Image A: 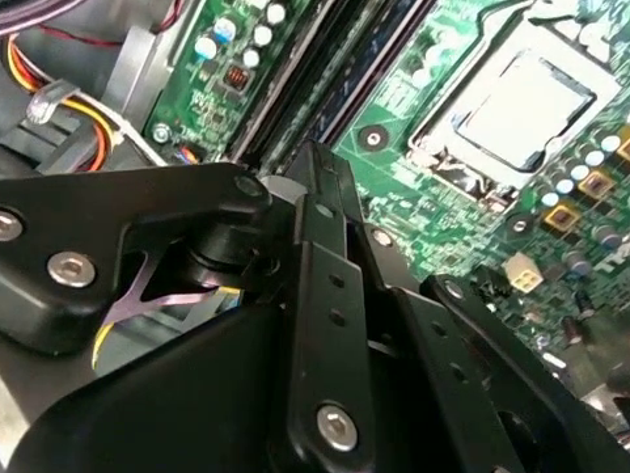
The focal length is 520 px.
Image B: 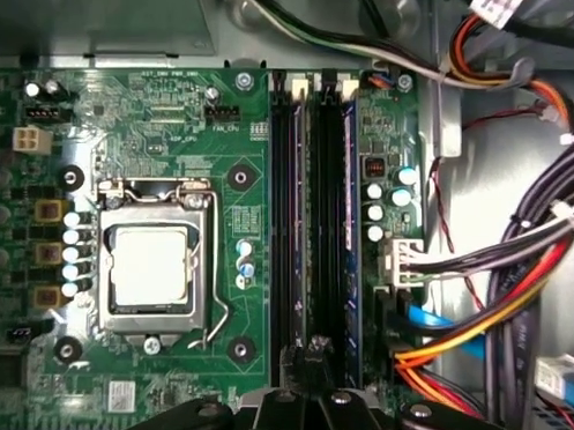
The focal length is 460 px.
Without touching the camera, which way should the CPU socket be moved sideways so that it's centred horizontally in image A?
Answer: Left.
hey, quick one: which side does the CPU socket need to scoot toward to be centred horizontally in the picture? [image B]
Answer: Right.
